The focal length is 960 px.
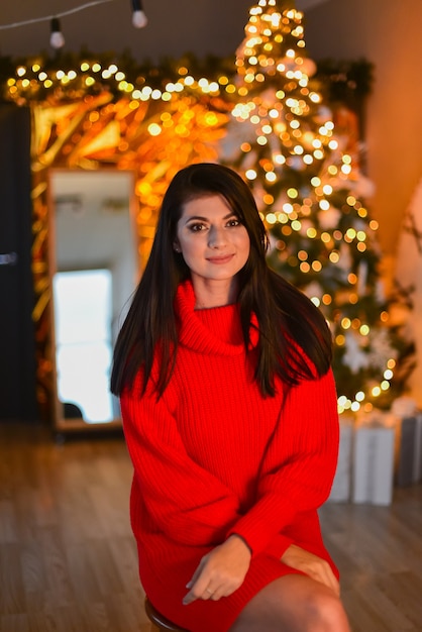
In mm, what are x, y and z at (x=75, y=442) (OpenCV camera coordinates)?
(-654, 610, 4621)

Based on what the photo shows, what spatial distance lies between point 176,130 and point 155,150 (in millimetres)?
144

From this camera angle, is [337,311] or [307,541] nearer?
[307,541]

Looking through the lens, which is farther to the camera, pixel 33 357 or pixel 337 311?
pixel 33 357

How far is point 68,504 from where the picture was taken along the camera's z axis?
3.70 m

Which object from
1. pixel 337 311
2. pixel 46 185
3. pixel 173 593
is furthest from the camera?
pixel 46 185

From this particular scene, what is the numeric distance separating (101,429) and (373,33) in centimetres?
227

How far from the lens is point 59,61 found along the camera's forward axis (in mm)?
4273

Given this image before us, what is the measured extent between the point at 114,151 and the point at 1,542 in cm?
222

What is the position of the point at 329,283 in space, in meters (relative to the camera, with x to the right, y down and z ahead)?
(0.47, -0.13, 3.82)

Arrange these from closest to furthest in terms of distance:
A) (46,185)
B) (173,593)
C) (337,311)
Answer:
(173,593) → (337,311) → (46,185)

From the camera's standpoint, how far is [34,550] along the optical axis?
3211mm

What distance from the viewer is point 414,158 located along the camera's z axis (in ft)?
13.7

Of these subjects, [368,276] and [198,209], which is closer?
[198,209]

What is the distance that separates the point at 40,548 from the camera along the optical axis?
3.23 m

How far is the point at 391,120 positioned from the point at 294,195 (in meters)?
0.87

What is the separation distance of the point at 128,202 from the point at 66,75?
69cm

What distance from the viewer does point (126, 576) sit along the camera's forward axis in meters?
2.96

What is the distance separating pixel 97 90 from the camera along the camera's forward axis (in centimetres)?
442

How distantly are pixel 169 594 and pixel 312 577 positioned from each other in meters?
0.25

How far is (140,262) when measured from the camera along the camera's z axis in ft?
15.8

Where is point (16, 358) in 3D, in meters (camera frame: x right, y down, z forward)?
(-1.01, 0.22, 4.99)

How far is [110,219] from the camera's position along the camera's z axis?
4.65 metres
